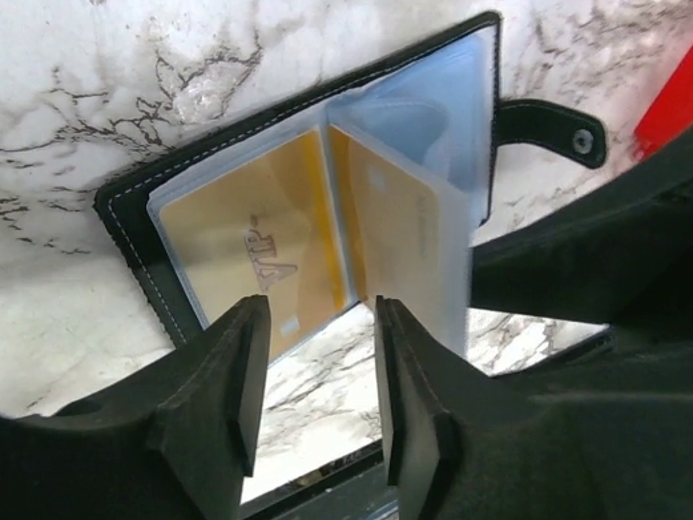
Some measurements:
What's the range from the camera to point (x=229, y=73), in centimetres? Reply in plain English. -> The camera sees point (x=229, y=73) at a depth of 14.6 cm.
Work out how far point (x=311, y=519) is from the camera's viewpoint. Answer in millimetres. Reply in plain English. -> The depth of point (x=311, y=519) is 331 mm.
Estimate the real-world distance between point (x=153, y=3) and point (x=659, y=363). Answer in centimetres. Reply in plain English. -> From point (x=153, y=3) to point (x=659, y=363) it is 15.0 cm.
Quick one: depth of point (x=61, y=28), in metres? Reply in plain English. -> The camera sees point (x=61, y=28) at a depth of 0.117 m.
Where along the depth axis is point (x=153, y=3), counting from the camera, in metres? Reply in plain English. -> The distance from the camera to point (x=153, y=3) is 0.125 m.
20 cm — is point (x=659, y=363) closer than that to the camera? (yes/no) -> Yes
